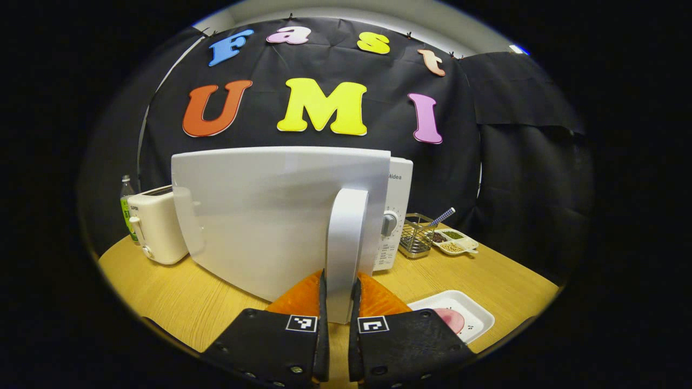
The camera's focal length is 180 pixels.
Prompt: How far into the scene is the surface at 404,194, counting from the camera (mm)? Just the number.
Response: 256

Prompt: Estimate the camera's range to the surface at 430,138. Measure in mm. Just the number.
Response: 657

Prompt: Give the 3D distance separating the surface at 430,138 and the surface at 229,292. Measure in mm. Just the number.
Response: 879

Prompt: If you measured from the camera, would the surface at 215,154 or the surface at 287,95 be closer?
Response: surface at 215,154

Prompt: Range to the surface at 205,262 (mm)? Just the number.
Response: 182

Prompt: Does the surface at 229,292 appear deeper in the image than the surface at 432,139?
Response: no

